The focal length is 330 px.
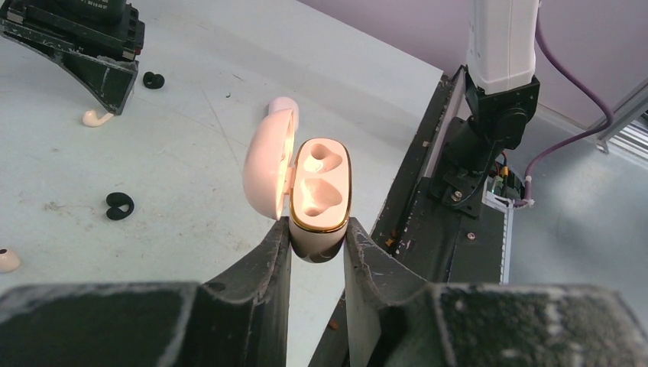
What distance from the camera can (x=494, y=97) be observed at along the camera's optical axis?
35.1cm

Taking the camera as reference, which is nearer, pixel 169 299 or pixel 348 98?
pixel 169 299

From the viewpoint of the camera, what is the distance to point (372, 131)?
481mm

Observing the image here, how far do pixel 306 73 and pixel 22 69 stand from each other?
0.36m

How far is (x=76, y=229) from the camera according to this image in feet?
0.94

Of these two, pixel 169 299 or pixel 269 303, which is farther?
pixel 269 303

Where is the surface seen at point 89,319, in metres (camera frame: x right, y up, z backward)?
(-0.023, -0.013, -0.032)

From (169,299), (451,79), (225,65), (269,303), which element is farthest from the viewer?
(451,79)

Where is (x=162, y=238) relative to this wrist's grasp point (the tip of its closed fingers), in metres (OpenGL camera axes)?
(-0.148, -0.032, -0.151)

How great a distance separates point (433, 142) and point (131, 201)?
1.333 feet

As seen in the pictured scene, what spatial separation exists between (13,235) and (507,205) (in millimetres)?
535

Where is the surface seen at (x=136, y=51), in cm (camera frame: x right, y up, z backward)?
(-18.7, 13.0, -32.0)

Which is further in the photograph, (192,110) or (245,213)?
(192,110)

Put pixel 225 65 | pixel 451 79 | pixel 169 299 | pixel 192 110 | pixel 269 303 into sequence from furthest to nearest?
1. pixel 451 79
2. pixel 225 65
3. pixel 192 110
4. pixel 269 303
5. pixel 169 299

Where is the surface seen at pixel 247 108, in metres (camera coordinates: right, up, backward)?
(-0.106, 0.101, -0.441)

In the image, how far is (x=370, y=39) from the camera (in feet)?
2.19

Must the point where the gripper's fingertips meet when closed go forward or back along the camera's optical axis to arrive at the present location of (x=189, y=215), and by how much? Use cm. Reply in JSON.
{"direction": "forward", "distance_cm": 17.1}

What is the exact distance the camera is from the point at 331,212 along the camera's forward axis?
11.6cm

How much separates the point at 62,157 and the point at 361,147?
1.105 ft

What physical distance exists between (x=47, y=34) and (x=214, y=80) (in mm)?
198

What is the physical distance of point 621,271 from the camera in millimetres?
423

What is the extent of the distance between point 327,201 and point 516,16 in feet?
0.95

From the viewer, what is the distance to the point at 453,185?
0.43 meters

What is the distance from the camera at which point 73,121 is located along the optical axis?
35.7 centimetres

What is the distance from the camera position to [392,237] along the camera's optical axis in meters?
0.38

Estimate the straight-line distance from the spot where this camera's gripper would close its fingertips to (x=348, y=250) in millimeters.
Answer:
39

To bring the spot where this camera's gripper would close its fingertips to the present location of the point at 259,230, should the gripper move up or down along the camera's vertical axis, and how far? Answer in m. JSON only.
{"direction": "down", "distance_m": 0.029}
